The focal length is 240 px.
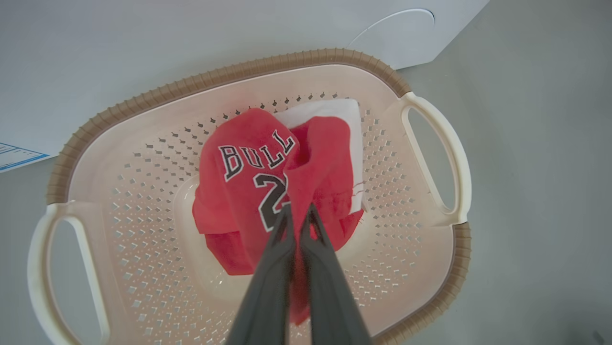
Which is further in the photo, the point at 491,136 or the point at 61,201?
the point at 491,136

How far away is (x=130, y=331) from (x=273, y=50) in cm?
26.2

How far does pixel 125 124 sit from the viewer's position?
178 mm

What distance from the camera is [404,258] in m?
0.215

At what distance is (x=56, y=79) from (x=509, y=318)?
1.817 feet

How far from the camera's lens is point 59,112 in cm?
20.2

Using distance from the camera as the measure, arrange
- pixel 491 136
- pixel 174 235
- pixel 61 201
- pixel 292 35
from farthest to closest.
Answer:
pixel 491 136
pixel 174 235
pixel 292 35
pixel 61 201

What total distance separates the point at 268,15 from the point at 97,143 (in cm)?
16.2

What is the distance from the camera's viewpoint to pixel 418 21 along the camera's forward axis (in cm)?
24.9

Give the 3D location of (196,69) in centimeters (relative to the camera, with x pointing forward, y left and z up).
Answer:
(20.9, 9.7, 8.6)

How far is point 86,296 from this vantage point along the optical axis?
255mm

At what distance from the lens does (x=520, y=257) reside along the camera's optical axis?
0.320m

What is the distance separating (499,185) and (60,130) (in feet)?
1.788

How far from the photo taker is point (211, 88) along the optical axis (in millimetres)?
190

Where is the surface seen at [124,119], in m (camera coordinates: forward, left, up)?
(0.176, 0.137, 0.036)

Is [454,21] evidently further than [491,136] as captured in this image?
No

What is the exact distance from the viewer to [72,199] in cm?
16.6
